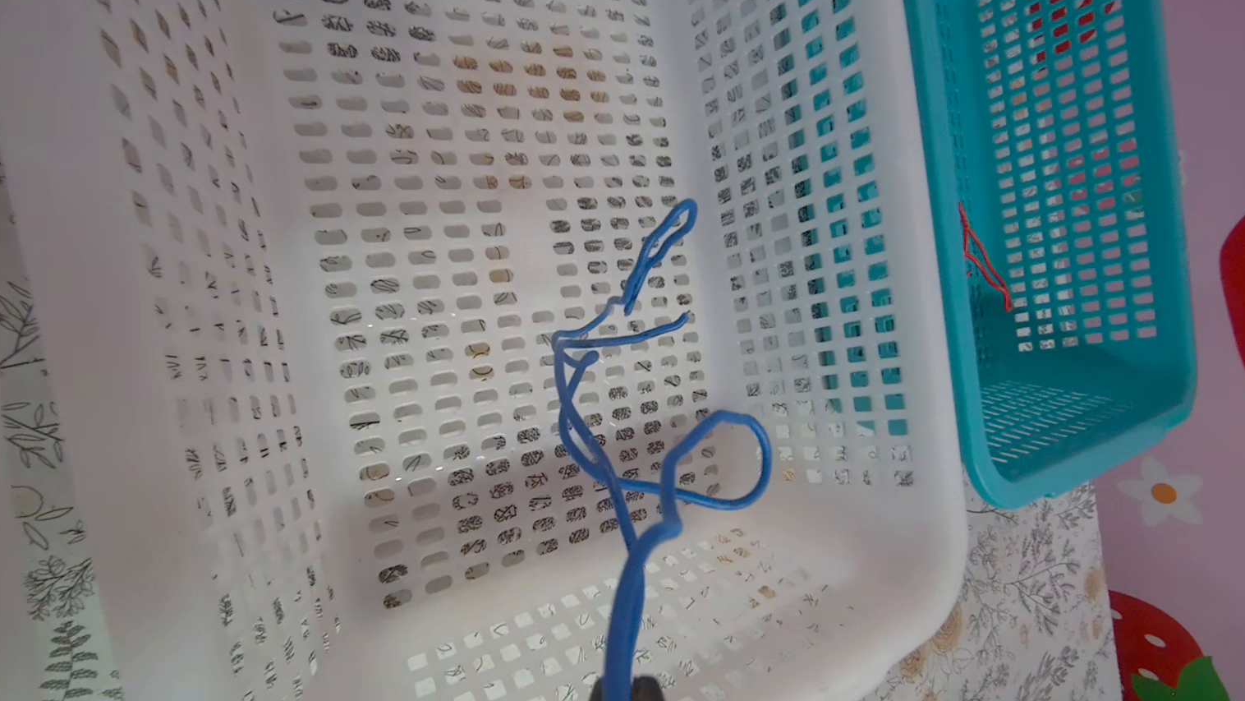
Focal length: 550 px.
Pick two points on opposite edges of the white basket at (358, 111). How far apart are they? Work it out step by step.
True span: about 25.8 cm
Opposite edges: (54, 389), (936, 278)
Span in the image = sqrt((936 - 54)^2 + (389 - 278)^2) = 889 px
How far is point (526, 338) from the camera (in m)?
0.243
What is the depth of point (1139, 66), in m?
0.354
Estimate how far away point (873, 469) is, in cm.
24.4
